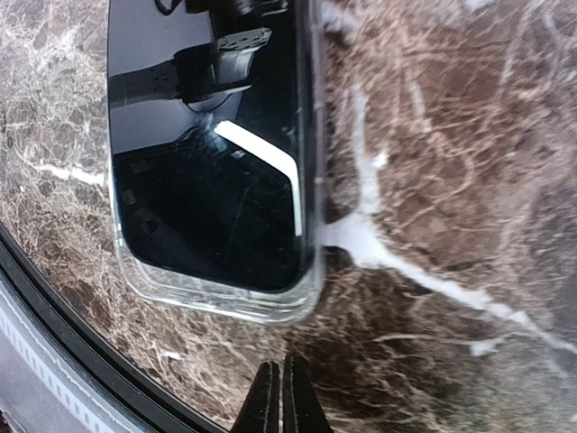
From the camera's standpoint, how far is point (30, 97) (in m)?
0.124

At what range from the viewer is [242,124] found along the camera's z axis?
3.02 inches

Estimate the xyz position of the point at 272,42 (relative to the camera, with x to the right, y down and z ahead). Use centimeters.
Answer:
(-0.2, -4.4, 7.0)

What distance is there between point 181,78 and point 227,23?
2.0 cm

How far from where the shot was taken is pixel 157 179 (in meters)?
0.087

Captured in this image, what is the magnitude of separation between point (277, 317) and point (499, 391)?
88 mm

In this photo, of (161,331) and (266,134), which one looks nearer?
(266,134)

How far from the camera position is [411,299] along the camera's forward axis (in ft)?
0.280

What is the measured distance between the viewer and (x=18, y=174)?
0.138 metres

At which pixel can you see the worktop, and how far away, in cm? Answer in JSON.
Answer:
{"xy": [433, 180], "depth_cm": 7.7}

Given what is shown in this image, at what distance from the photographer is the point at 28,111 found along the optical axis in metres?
0.126

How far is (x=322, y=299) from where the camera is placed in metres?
0.094

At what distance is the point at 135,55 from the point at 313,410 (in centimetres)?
11.4

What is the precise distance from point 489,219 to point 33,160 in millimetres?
205

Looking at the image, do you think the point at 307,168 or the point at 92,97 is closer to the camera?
the point at 307,168

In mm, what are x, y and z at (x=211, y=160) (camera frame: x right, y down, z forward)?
(-19, -15, 81)

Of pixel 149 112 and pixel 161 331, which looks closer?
pixel 149 112

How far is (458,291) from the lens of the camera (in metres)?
0.080
